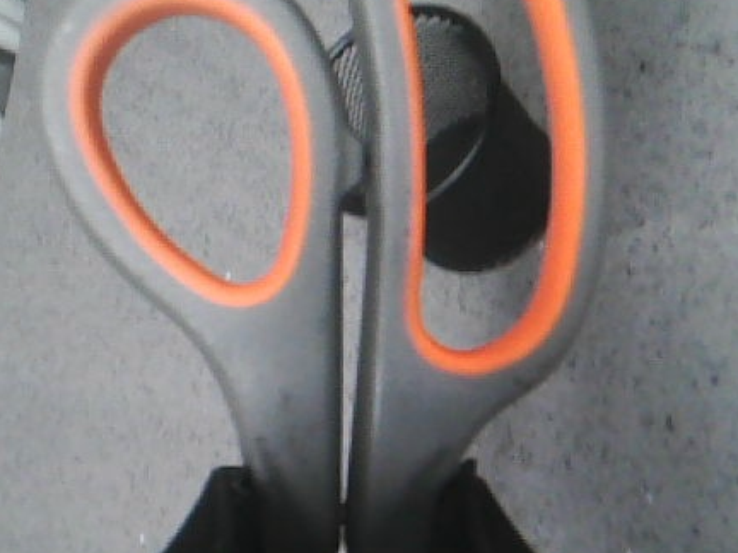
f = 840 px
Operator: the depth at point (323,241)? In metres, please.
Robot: It's about 0.109 m away.
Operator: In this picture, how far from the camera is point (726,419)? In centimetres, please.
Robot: 33.7 cm, roughly.
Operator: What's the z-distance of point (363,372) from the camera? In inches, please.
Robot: Approximately 4.3 in.
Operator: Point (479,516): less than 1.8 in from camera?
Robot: nope
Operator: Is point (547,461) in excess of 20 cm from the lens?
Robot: yep
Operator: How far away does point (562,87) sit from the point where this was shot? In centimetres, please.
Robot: Estimated at 11.3 cm.
